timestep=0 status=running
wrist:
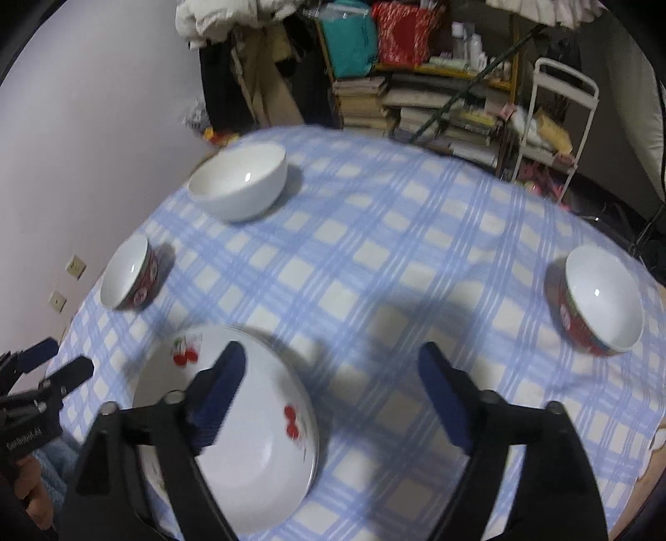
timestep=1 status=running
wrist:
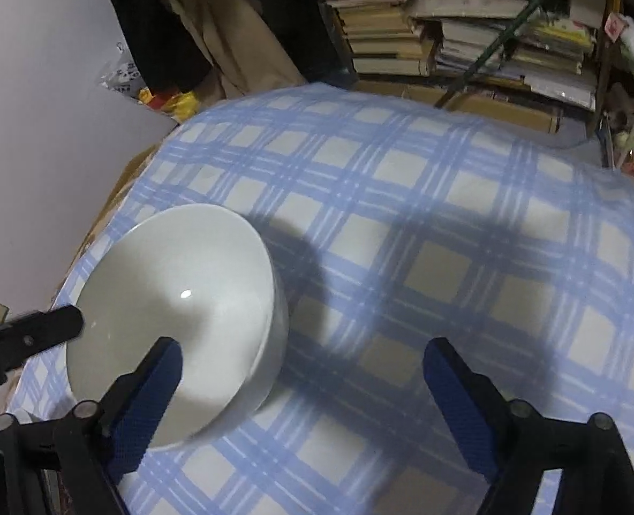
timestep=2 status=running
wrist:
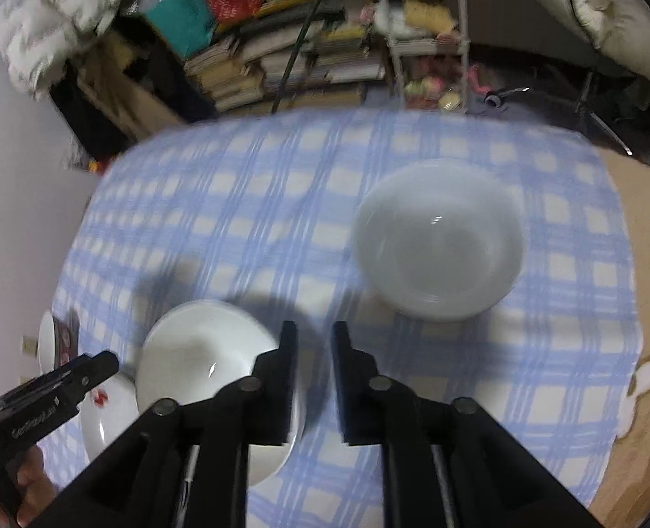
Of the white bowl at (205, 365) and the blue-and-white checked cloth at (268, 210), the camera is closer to the white bowl.
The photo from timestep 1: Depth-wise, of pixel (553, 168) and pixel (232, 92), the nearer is pixel (553, 168).
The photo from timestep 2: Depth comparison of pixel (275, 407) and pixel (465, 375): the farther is pixel (465, 375).
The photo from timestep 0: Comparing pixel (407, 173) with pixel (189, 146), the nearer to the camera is pixel (407, 173).
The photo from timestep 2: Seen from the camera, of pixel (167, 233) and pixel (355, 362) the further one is pixel (167, 233).
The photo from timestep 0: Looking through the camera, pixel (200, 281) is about 27.5 centimeters away.
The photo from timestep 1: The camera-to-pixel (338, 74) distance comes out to 85.4 centimeters.
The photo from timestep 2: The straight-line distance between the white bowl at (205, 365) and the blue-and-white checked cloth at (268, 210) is 15.8 centimeters.
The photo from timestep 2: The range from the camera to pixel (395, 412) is 6.4 centimeters.
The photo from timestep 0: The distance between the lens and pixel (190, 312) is 25.6 centimeters.
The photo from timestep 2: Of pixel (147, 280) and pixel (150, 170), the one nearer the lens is pixel (147, 280).
